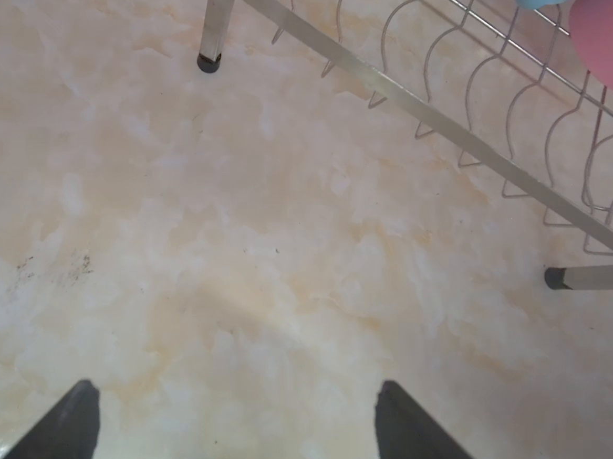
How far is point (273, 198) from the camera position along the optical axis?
0.242 m

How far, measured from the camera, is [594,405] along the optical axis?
0.328 metres

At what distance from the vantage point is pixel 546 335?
1.045 ft

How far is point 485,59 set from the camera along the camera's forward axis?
0.335 m

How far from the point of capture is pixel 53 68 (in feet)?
0.624

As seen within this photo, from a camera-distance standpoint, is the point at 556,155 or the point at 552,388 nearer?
the point at 552,388

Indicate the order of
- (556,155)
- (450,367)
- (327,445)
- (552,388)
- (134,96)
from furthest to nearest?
(556,155) → (552,388) → (450,367) → (327,445) → (134,96)

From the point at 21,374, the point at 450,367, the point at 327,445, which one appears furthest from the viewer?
the point at 450,367

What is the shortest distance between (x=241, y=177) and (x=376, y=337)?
0.451 ft

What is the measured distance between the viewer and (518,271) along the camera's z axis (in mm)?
317

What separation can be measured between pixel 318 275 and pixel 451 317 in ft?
0.347

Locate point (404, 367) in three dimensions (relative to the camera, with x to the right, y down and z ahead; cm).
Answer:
(6.2, 8.7, 26.7)

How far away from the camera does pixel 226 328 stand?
0.220m

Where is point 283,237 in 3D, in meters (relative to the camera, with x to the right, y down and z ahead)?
(-0.018, 0.005, 0.241)

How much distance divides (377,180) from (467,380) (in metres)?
0.146

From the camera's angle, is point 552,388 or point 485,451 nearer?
point 485,451

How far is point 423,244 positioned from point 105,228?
0.732ft

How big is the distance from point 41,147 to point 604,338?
0.436m

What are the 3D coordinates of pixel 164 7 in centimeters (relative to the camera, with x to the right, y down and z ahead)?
(-10.0, -14.7, 22.4)

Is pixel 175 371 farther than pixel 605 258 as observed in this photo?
No

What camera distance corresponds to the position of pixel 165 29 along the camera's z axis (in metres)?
0.222

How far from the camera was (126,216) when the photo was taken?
0.201 m
